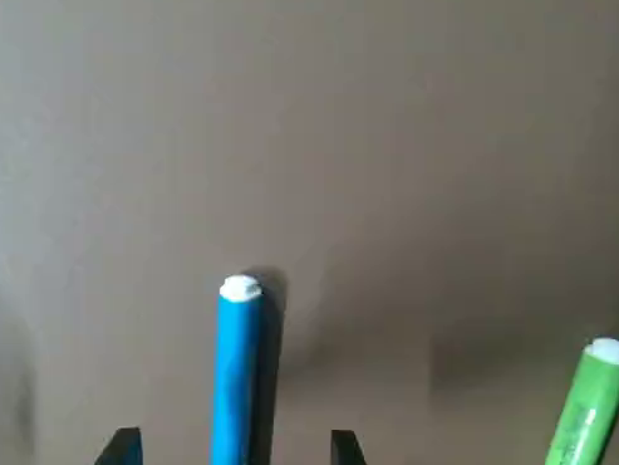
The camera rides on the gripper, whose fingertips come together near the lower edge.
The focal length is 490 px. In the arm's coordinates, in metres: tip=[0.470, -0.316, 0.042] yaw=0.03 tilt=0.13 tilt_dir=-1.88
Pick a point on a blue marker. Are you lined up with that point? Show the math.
Blue marker: pixel (235, 406)
Spot straight below the gripper: (246, 403)
Offset right in the image ≈ -0.004 m
Offset up in the image ≈ -0.001 m
Image right, in the arm's axes = (cos(yaw), sin(yaw)) = (cos(0.03), sin(0.03)) = (1.000, 0.030)
Image up, in the arm's axes = (-sin(yaw), cos(yaw)) = (-0.030, 1.000)
Move = offset right · image right + offset up · image up = -0.004 · (1.000, 0.030) + (-0.001) · (-0.030, 1.000) = (-0.004, -0.001) m
Target = tip + move = (0.470, -0.316) + (-0.004, -0.001) = (0.466, -0.317) m
Length of the move = √((-0.004)² + (-0.001)²) = 0.004 m
Lined up (within 0.02 m)? 0.004 < 0.02, so yes
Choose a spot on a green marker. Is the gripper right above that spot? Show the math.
Green marker: pixel (580, 444)
Spot straight below the gripper: (246, 403)
Offset right in the image ≈ 0.126 m
Offset up in the image ≈ -0.016 m
Image right, in the arm's axes = (cos(yaw), sin(yaw)) = (cos(0.03), sin(0.03)) = (1.000, 0.030)
Image up, in the arm's axes = (-sin(yaw), cos(yaw)) = (-0.030, 1.000)
Move = offset right · image right + offset up · image up = 0.126 · (1.000, 0.030) + (-0.016) · (-0.030, 1.000) = (0.126, -0.012) m
Target = tip + move = (0.470, -0.316) + (0.126, -0.012) = (0.596, -0.328) m
Length of the move = √(0.126² + (-0.012)²) = 0.127 m
Lined up (within 0.02 m)? 0.127 ≥ 0.02, so no
